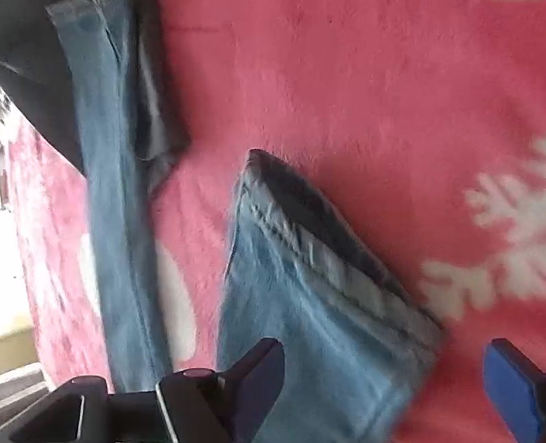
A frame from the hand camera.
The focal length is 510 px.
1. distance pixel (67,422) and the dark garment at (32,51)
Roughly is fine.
38 centimetres.
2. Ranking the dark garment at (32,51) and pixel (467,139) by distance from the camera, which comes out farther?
The dark garment at (32,51).
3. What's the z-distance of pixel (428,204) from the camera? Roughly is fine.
18 centimetres.
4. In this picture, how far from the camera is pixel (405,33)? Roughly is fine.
17 centimetres.
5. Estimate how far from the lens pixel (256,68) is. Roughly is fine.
24 centimetres.
